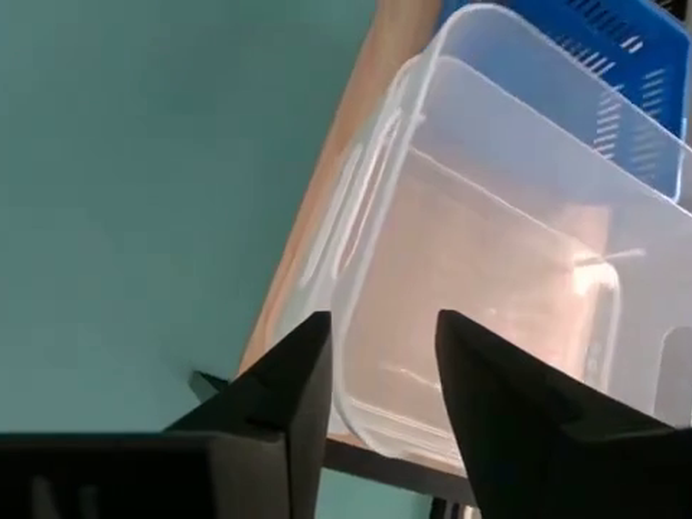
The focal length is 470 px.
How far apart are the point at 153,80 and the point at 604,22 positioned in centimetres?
31.3

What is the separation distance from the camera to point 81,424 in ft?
1.018

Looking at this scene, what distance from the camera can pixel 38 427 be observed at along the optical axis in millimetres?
301

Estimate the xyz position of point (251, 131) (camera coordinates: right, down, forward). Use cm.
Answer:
(-7.6, -10.3, 38.2)

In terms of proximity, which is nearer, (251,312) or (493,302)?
(493,302)

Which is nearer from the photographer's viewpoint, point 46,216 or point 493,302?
point 493,302

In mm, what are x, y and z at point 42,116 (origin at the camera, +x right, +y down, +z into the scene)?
(-210, -100, 327)

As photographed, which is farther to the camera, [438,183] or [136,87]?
[136,87]

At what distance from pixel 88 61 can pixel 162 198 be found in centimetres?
11.2

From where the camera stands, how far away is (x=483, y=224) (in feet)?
0.877

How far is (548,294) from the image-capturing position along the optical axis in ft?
0.929

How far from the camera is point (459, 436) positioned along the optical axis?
9.1cm

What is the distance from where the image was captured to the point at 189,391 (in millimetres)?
339

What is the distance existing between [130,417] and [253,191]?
0.611 feet

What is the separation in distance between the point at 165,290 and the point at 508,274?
236 mm

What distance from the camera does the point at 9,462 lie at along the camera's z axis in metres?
0.035

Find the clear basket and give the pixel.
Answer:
(542, 274)

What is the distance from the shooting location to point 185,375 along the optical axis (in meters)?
0.339
